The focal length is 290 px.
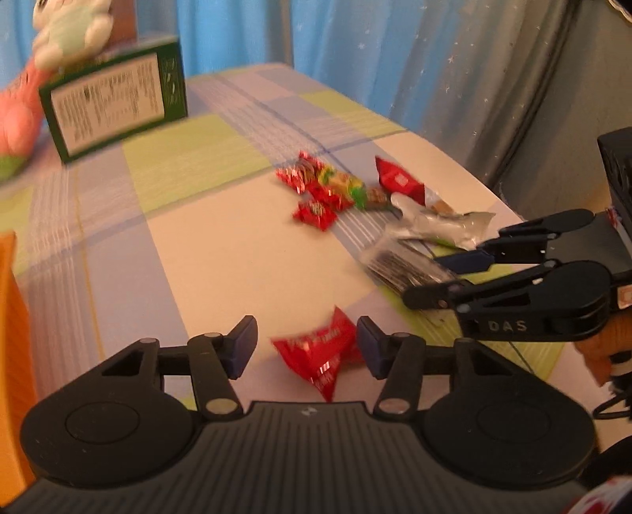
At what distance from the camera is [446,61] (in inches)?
29.58

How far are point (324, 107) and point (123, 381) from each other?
0.463m

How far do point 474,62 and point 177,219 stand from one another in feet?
3.387

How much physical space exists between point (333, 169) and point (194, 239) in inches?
6.72

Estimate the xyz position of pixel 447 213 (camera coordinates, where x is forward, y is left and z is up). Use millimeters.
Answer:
(283, -145, 38)

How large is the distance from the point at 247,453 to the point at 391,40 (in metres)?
0.909

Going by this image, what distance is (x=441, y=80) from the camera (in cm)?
81.7

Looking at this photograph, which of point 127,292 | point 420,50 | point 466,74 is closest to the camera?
point 127,292

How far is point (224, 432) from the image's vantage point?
0.051 m

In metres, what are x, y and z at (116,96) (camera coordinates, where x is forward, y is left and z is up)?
(0.287, 0.251, 0.201)

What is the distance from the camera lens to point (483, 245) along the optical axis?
19.5 centimetres

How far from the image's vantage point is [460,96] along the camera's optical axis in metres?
0.846

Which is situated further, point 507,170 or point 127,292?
point 507,170

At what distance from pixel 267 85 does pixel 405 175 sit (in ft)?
1.165

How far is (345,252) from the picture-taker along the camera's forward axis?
0.253 meters

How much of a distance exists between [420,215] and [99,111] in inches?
16.03

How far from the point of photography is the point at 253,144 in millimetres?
343

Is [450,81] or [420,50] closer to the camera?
[420,50]

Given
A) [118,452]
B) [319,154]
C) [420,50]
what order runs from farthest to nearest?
[420,50]
[319,154]
[118,452]

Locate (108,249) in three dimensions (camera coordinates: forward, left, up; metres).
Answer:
(0.226, 0.183, 0.000)

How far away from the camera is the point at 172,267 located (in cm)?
22.4

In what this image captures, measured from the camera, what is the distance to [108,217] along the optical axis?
0.813ft
